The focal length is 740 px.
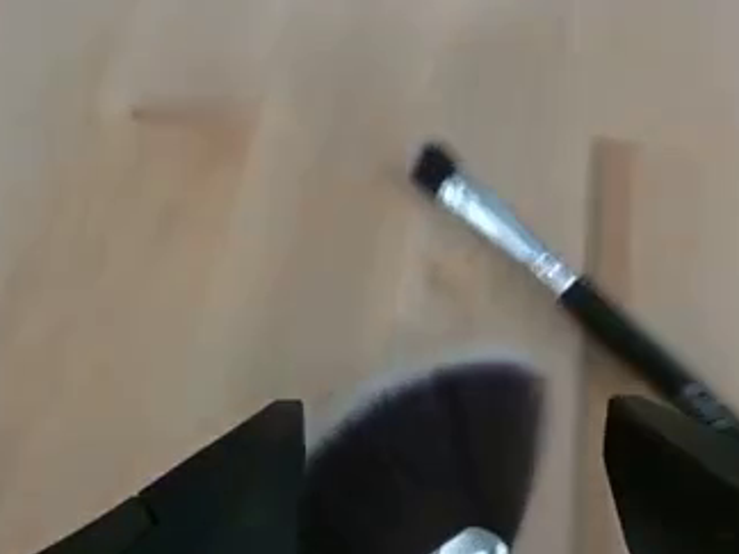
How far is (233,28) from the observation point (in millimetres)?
212

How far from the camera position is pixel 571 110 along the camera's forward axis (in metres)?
0.197

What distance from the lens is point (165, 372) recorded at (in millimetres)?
168

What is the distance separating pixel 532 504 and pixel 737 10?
155 millimetres

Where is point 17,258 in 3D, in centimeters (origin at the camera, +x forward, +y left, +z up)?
(18.2, 8.4, 0.4)

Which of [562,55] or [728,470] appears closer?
[728,470]

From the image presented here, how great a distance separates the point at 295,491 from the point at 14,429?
94 mm

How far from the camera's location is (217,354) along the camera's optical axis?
17.0 cm

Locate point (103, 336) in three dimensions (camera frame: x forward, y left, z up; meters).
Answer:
(0.173, 0.060, -0.014)

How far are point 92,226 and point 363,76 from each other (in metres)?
0.080

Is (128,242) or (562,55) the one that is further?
(562,55)

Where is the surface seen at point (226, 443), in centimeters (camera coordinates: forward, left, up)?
(8.9, 1.7, -2.0)

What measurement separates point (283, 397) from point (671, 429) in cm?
9.4

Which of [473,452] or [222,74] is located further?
[222,74]

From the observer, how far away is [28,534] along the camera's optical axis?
154 millimetres

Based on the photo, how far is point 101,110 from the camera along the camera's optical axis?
7.91 inches

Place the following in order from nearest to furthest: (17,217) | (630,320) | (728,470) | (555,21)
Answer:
1. (728,470)
2. (630,320)
3. (17,217)
4. (555,21)

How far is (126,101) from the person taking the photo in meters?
0.202

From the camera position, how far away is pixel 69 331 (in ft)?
0.569

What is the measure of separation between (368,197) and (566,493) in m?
0.084

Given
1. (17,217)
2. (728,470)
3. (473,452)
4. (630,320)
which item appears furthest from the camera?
(17,217)

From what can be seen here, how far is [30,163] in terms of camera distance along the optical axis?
19.4 cm
